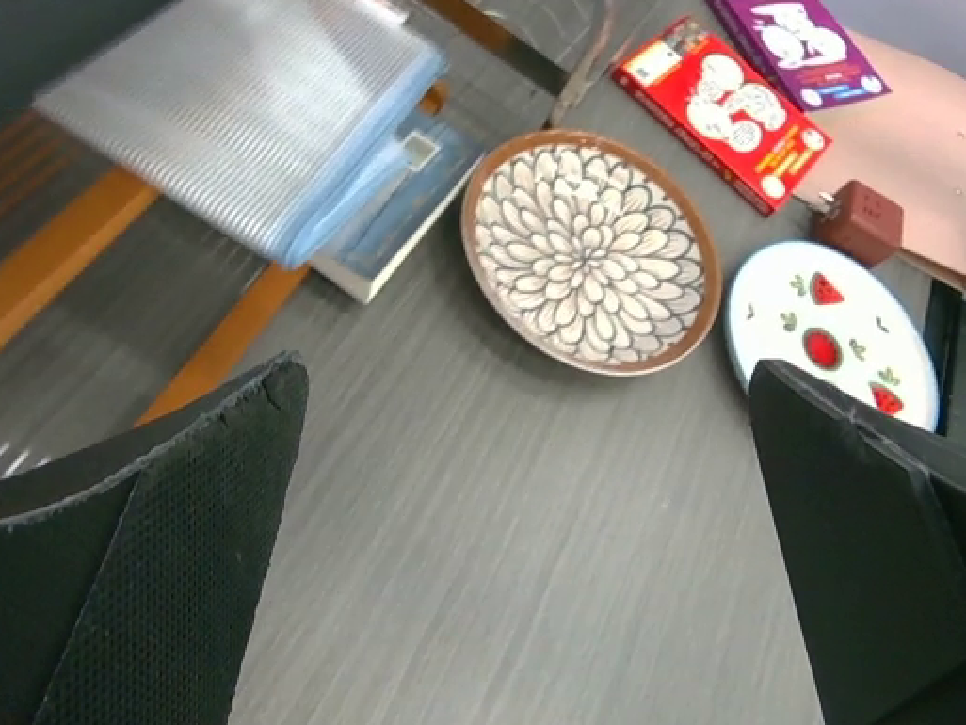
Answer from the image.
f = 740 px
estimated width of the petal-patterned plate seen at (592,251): 20.5 cm
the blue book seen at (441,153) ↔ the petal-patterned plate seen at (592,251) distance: 13.8 cm
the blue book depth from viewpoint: 52.3 cm
